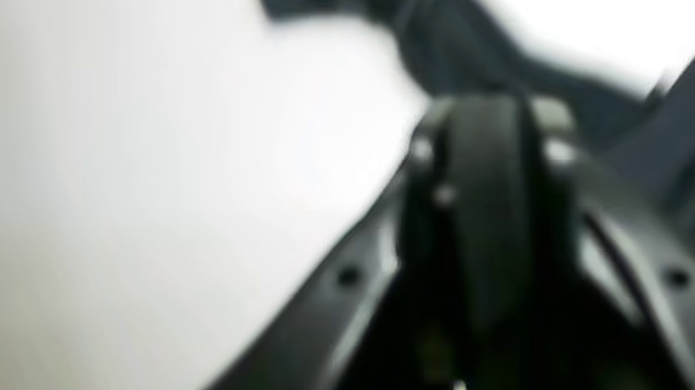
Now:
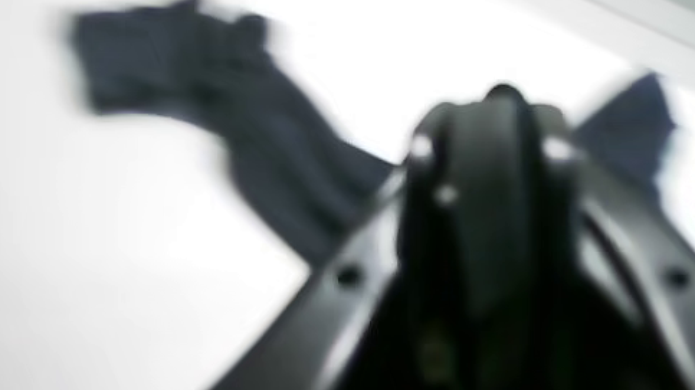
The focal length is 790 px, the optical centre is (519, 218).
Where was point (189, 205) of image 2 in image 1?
[369, 109]
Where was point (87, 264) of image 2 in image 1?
[281, 169]
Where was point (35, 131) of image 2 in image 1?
[218, 43]
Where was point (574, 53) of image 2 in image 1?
out of view
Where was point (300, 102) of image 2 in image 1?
[465, 1]
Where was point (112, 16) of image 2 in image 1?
out of view
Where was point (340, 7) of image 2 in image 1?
out of view
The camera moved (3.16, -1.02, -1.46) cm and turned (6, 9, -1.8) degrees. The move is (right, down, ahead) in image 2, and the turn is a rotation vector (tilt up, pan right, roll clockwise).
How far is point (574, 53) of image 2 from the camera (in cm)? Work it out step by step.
In image 1: out of view, so can't triangulate
Estimated depth: about 61.3 cm
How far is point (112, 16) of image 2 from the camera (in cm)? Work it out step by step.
In image 1: out of view, so can't triangulate
Estimated depth: about 48.9 cm
